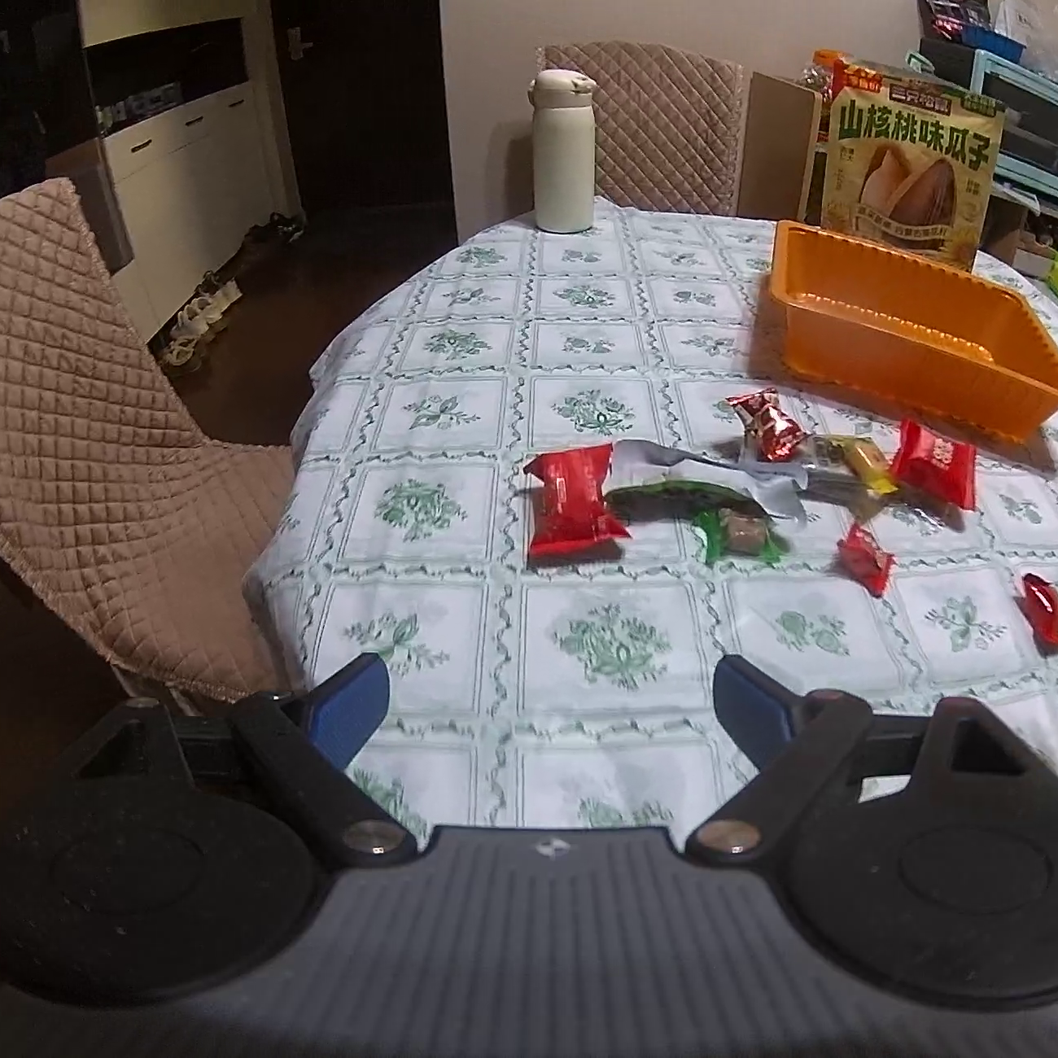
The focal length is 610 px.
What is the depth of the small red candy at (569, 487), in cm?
33.3
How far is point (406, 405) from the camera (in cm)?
41.0
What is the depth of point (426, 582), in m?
0.307
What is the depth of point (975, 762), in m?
0.071
